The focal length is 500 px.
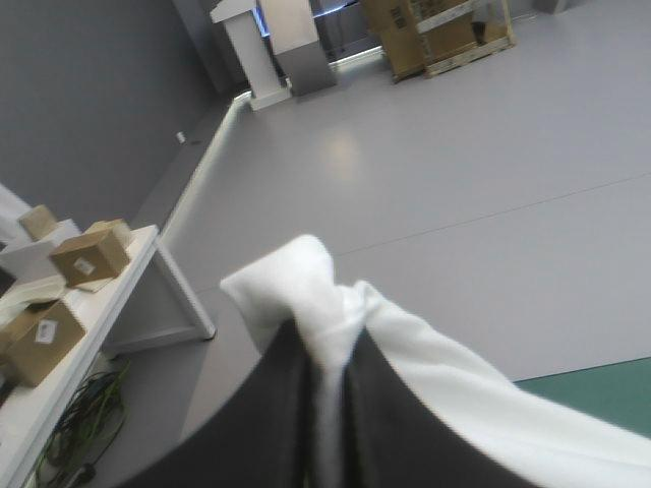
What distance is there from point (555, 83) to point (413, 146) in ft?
3.438

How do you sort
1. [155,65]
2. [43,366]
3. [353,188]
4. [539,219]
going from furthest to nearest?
[155,65]
[353,188]
[539,219]
[43,366]

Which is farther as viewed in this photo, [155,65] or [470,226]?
[155,65]

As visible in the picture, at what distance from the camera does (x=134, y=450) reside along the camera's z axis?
6.407 feet

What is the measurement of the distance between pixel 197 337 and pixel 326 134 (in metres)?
2.201

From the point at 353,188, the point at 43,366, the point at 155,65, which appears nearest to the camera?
the point at 43,366

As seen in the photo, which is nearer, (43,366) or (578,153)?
(43,366)

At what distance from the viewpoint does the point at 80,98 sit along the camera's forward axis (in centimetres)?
338.4

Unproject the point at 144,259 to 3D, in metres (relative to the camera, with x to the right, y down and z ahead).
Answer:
(-0.696, 0.161, 1.987)

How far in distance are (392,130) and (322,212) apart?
1099 millimetres

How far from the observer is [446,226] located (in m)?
2.308

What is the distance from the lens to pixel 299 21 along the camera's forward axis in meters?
5.055

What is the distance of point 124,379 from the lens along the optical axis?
236.0cm

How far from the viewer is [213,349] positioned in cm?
231.2

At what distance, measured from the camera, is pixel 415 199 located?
262.8 centimetres

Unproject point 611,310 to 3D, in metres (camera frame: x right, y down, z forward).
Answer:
(0.903, 0.286, 1.582)

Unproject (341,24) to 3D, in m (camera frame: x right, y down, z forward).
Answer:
(0.227, -2.271, 5.894)

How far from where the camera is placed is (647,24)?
12.321 feet

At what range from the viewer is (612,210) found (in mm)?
1999

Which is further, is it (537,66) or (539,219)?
(537,66)

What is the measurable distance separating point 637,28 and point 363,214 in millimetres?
2725

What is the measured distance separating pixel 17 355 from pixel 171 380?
94.3cm

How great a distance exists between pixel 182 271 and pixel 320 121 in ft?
6.936
